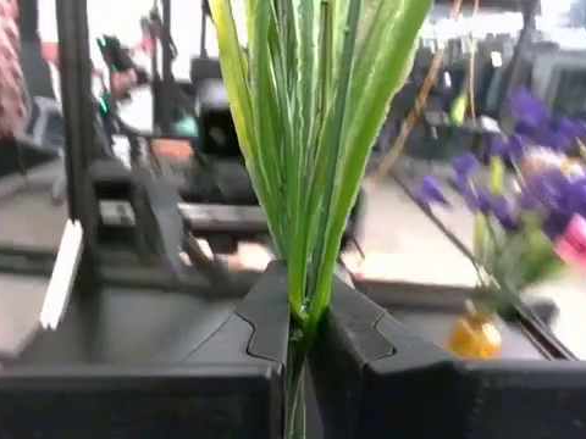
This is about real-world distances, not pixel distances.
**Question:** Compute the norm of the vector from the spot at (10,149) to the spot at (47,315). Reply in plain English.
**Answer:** The 3D distance between the spot at (10,149) and the spot at (47,315) comes to 365 centimeters.

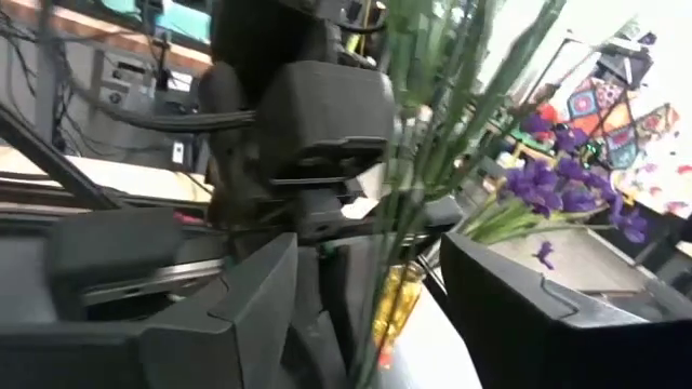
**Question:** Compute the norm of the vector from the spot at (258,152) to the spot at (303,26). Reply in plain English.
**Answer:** The 3D distance between the spot at (258,152) and the spot at (303,26) comes to 6 centimeters.

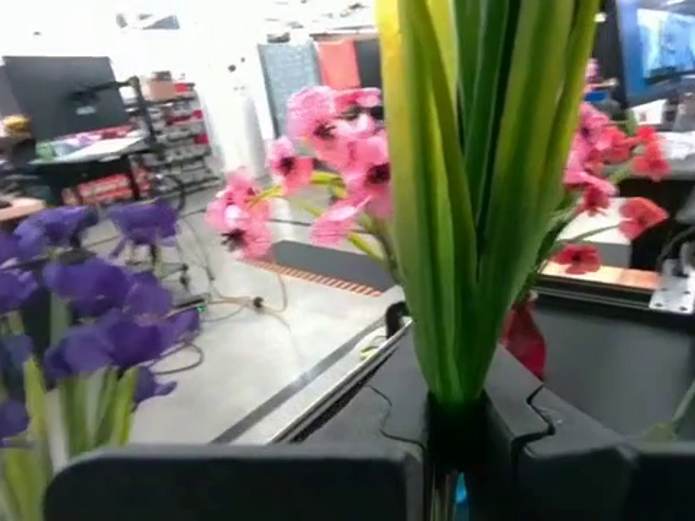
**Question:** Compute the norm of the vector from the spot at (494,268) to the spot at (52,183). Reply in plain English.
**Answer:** The 3D distance between the spot at (494,268) and the spot at (52,183) comes to 333 centimeters.

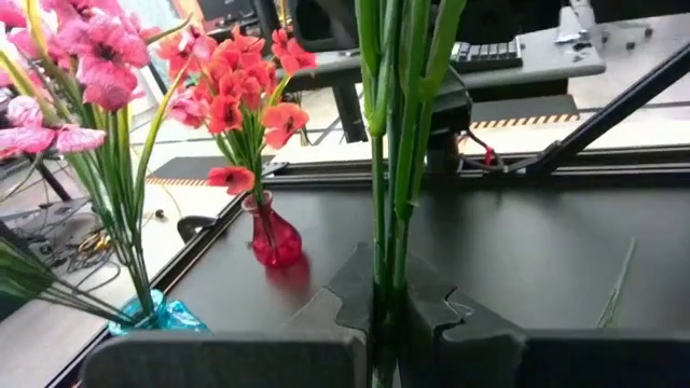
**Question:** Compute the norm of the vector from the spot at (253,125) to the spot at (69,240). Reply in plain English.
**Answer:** The 3D distance between the spot at (253,125) and the spot at (69,240) comes to 303 centimeters.

